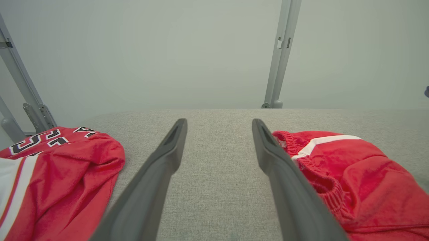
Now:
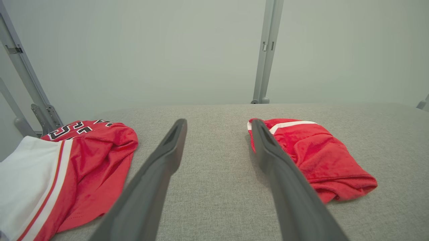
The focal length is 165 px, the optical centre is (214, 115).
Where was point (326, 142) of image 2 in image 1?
[383, 168]
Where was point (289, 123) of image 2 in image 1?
[327, 138]
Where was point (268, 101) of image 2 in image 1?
[281, 104]
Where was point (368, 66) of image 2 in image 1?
[394, 68]
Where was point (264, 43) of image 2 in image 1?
[279, 38]
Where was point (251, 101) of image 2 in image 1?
[262, 105]
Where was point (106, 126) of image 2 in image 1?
[86, 136]
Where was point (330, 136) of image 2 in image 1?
[387, 158]
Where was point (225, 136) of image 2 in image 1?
[239, 153]
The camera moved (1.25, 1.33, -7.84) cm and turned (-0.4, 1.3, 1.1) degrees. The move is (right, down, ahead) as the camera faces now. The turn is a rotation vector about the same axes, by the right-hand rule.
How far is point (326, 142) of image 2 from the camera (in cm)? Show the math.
In image 1: (383, 168)
Lens distortion: too large to triangulate
Depth ≈ 26.8 cm
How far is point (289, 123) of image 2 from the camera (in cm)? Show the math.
In image 1: (327, 138)
Lens distortion: small
Without the rotation = (327, 138) rotated by (0.4, -1.3, -1.1) degrees = (322, 134)
Disparity in x = 322 - 289 = 33 px
Pixels from centre = 322 - 214 = 108 px
Depth = (focal length × move right - pixels from centre × move ahead) / disparity = (165 × 1.25 - 108 × (-7.84)) / 33 = (206.25 - (-846.72)) / 33 = 1052.97 / 33 = 31.9 cm
